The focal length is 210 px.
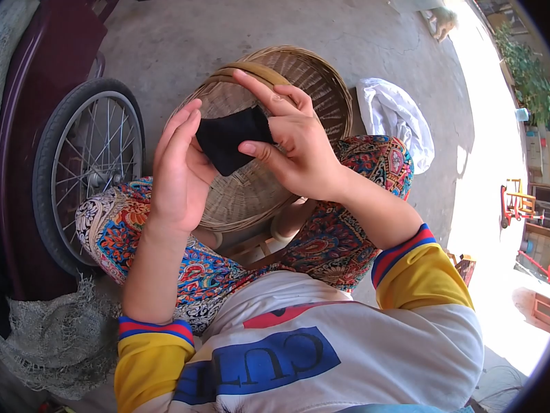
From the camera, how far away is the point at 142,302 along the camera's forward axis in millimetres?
213

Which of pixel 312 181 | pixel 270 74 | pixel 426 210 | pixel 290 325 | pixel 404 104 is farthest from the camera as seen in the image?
pixel 426 210

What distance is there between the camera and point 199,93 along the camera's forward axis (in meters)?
0.39

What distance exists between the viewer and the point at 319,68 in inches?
19.01

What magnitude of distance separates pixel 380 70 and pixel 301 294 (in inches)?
38.98

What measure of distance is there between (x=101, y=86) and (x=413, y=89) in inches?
49.96

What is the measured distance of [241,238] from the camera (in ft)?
2.29

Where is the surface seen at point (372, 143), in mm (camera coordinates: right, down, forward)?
(172, -108, 330)

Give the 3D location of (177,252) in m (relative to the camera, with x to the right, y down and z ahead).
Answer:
(-0.105, 0.051, 0.209)

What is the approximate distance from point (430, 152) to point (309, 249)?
763 mm

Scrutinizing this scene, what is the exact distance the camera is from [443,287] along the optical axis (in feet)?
0.59

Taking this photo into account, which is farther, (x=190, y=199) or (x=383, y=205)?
(x=383, y=205)

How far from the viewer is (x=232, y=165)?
20.3cm

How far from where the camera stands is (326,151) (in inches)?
7.38

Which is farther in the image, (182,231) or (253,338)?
(253,338)

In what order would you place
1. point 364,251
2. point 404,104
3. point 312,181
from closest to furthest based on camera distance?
point 312,181 < point 364,251 < point 404,104

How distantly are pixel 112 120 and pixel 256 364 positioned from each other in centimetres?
56.6

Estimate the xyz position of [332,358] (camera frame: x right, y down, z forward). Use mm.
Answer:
(65, 160, 175)

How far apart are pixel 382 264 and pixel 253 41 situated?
0.81 metres

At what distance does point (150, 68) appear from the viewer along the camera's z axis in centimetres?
54.4

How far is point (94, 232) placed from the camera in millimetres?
206

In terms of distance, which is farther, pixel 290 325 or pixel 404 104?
pixel 404 104

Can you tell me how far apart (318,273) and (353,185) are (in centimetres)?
23.6
